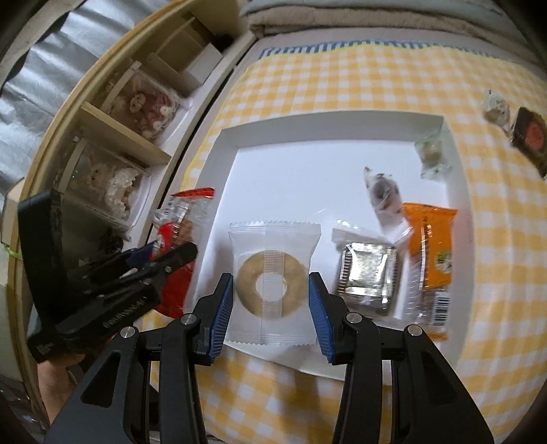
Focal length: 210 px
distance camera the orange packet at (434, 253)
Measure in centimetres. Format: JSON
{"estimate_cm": 13.9}
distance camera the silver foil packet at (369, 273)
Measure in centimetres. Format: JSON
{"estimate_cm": 15.6}
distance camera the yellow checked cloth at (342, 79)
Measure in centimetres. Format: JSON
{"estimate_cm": 29.2}
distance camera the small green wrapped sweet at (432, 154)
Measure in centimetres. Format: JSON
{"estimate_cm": 17.5}
